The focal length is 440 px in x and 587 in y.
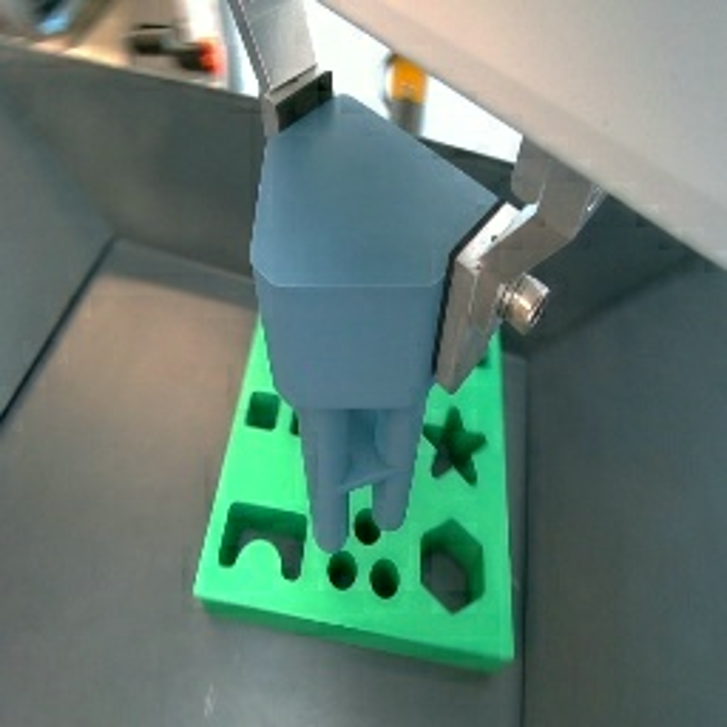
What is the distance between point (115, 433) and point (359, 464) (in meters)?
0.325

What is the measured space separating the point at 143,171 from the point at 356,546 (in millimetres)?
370

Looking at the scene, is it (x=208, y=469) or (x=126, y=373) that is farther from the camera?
(x=126, y=373)

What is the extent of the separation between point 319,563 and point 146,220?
14.24 inches

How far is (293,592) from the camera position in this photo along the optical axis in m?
0.319

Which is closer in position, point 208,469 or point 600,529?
point 600,529

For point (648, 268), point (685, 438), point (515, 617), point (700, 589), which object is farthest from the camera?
point (648, 268)

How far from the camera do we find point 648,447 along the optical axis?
1.130 feet

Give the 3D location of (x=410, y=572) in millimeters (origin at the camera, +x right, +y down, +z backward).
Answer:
(41, 117, -329)

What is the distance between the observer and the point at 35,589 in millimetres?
357

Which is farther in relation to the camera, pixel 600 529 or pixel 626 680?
pixel 600 529

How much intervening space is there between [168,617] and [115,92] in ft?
1.205

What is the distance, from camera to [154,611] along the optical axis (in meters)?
0.354

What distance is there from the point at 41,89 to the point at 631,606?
61.9 centimetres

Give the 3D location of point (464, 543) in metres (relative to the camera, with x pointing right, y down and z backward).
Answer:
(0.088, 0.110, -0.358)

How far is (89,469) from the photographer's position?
0.403 metres

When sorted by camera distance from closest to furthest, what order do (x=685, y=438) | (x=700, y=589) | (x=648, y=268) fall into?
(x=700, y=589) < (x=685, y=438) < (x=648, y=268)

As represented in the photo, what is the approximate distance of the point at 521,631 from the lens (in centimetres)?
36.1

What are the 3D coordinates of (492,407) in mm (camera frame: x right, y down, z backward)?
(123, 30, -395)

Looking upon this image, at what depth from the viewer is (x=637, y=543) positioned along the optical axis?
322mm

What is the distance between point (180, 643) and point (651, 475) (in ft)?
1.239

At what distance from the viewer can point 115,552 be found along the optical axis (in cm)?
37.3

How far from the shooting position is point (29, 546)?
0.371 metres
